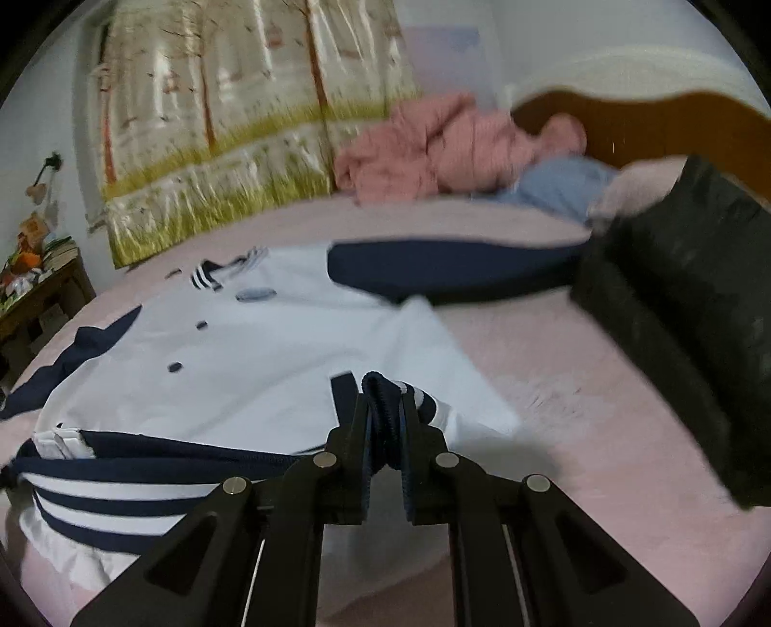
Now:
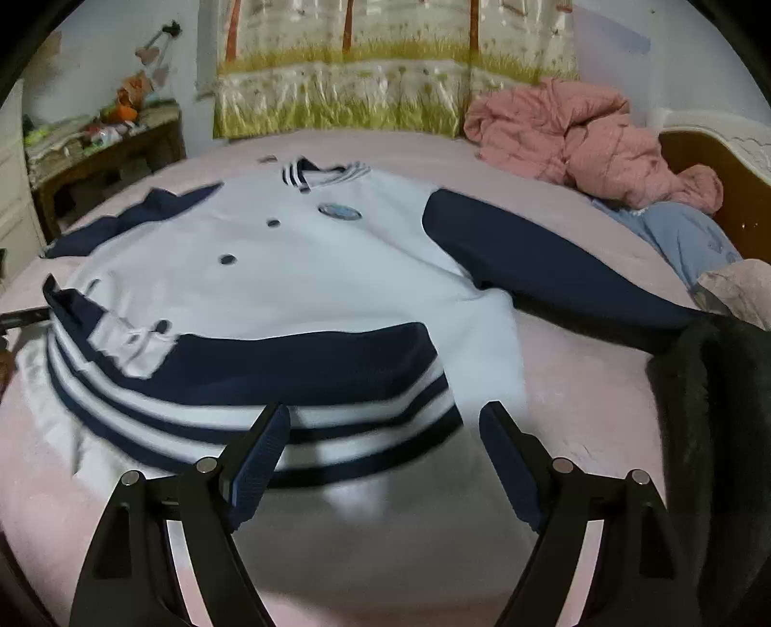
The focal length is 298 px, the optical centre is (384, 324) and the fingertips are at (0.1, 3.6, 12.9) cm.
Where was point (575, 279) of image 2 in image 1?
[475, 263]
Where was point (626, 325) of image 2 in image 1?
[533, 275]
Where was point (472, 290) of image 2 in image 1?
[392, 308]
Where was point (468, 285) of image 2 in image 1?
[387, 305]
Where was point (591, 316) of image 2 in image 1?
[499, 282]
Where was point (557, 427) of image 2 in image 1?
[511, 374]
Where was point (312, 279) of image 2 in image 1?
[256, 355]
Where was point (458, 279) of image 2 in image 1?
[377, 305]
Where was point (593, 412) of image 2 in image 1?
[537, 350]
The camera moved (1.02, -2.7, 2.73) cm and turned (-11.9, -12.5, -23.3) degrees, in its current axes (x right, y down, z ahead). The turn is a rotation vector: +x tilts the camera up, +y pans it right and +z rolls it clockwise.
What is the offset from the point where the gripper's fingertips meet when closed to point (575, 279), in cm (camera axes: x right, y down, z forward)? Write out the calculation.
Same point in image 1: (475, 263)
Lens distortion: too large to triangulate
Estimated depth ≈ 26.1 cm
Right of the camera ≈ 19.8 cm
Down from the camera ≈ -4.6 cm
From the fingertips = (right, down, depth) - fingertips = (19.8, -4.6, 26.1) - (0.1, 3.6, 12.9) = (19.7, -8.2, 13.2) cm
Between the fingers? no
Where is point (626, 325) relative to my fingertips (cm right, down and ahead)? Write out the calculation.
Same point in image 1: (533, 275)
Lens distortion: noticeable, but triangulation still works here
Without the rotation = (533, 275) rotated by (11.9, 12.5, 23.3) degrees = (656, 289)
Parallax in y = 289 - 325 = -36 px
Pixels from centre = 289 - 324 = -35 px
Depth = (focal length · move down - pixels from centre · move ahead) / parallax = (298 · (-2.7) - (-35) · 2.73) / (-36) = (-804.6 - (-95.55)) / (-36) = -709.05 / (-36) = 19.7 cm
Right of the camera ≈ 21.2 cm
Down from the camera ≈ 0.1 cm
From the fingertips = (right, down, depth) - fingertips = (21.2, 0.1, 19.7) - (0.1, 3.6, 12.9) = (21.1, -3.5, 6.8) cm
Between the fingers? no
